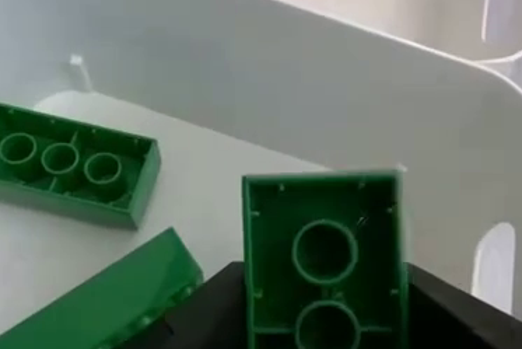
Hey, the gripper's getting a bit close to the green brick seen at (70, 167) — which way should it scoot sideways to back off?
Right
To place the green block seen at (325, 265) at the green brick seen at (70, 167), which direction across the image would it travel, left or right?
Left
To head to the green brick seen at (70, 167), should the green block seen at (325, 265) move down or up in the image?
Up
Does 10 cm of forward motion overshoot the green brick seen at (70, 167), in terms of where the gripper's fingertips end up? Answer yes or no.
Yes
